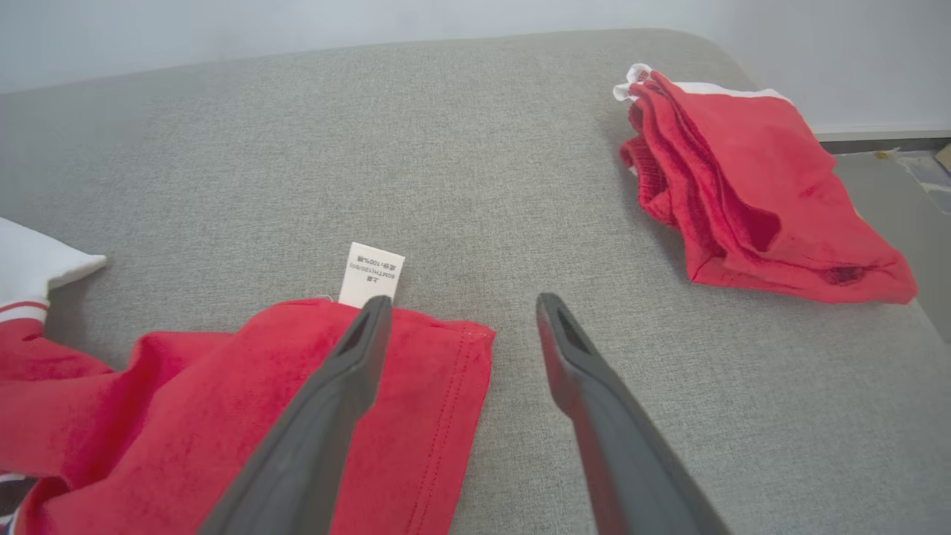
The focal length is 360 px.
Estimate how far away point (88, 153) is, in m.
0.252
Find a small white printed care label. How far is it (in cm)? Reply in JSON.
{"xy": [374, 266], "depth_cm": 17.5}
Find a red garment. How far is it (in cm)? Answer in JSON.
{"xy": [741, 186], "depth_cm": 17.6}
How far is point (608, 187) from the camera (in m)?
0.239
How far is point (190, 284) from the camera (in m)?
0.201
